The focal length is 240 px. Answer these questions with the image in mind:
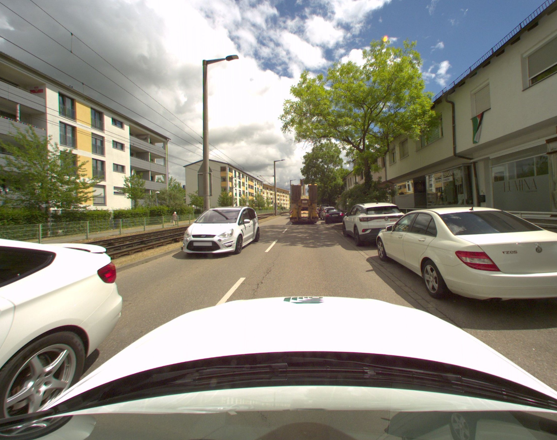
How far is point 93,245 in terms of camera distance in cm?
293

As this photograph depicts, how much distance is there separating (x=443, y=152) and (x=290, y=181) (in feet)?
197

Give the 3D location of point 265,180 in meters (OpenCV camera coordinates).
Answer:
(-2.07, -7.05, 42.75)

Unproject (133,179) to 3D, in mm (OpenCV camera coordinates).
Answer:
(-15980, -4464, 28093)

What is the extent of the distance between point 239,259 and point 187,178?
65.3m

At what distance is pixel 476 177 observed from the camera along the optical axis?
35.9ft

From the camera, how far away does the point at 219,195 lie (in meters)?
66.4

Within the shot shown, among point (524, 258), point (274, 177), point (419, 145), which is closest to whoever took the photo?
point (524, 258)

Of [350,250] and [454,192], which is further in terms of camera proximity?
[454,192]

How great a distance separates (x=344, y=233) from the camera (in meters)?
12.0

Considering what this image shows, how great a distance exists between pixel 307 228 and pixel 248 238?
8000mm

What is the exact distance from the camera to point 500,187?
9.21m

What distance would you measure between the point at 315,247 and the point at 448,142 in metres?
9.20

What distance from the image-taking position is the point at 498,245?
9.52 ft

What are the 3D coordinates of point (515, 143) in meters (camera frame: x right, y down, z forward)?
(9.42, -2.99, 8.56)

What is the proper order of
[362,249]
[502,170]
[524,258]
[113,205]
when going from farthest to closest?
[113,205] > [502,170] > [362,249] > [524,258]

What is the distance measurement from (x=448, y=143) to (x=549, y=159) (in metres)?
4.87

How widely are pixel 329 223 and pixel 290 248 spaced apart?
12631mm

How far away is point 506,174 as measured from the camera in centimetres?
943

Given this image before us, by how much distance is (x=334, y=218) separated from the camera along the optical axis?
2073 centimetres

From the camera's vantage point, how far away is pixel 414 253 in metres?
4.39

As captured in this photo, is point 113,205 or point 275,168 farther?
point 275,168

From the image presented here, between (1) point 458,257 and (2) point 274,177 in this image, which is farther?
(2) point 274,177
